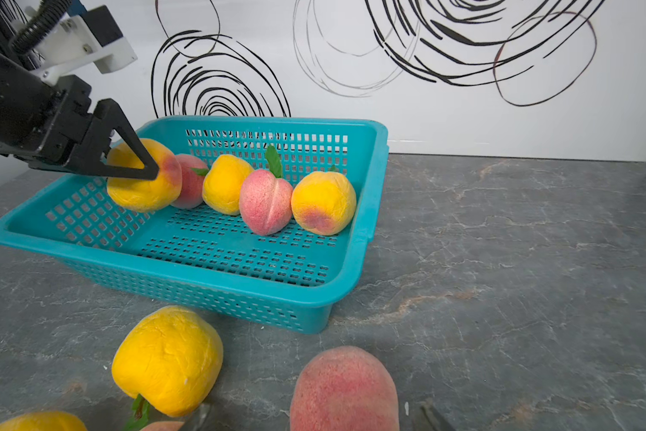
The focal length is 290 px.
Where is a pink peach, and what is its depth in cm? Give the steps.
Pixel: (266, 191)
Edges: (239, 201), (290, 203)
Apparent span = sqrt((290 - 239)^2 + (203 - 201)^2) = 51 px
Physical span: about 5.9 cm
Depth = focal length * physical span / apparent span = 290 * 5.9 / 51 = 33.5 cm
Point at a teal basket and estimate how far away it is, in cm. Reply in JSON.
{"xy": [254, 280], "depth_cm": 19.4}
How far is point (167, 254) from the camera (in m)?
0.370
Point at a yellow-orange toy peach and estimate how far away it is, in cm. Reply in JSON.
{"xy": [138, 195], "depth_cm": 31.7}
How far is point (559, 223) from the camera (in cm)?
35.0
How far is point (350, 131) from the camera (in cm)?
36.0
